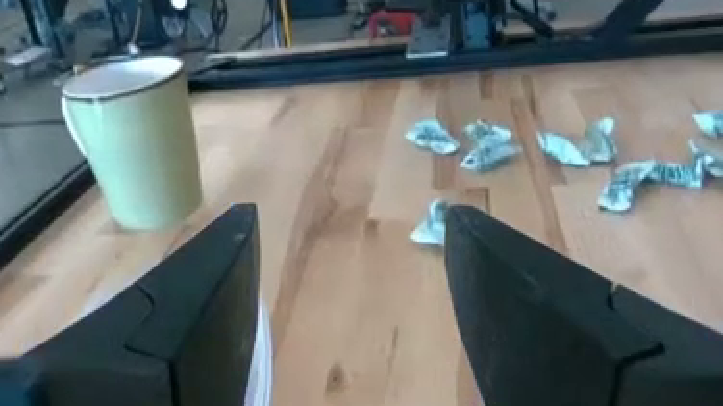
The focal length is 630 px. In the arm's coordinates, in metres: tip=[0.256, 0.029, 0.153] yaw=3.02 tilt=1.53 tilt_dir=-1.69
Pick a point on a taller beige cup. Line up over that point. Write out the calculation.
Taller beige cup: at (141, 143)
Going straight down, the gripper lands: below the picture
Offset right in the picture ~ -0.123 m
Offset up in the picture ~ 0.264 m
Picture right, in the arm's axes = (cos(yaw), sin(yaw)) = (cos(3.02), sin(3.02)) = (-0.993, 0.121)
Picture up, in the arm's axes = (-sin(yaw), cos(yaw)) = (-0.121, -0.993)
Move = offset right * picture right + offset up * picture up = -0.123 * (-0.993, 0.121) + 0.264 * (-0.121, -0.993) = (0.090, -0.277) m
Goal = tip + move = (0.256, 0.029) + (0.090, -0.277) = (0.346, -0.248) m
Distance to move = sqrt(0.090**2 + (-0.277)**2) = 0.291 m
Lined up before the move (within 0.02 m)? 0.291 >= 0.02, so no
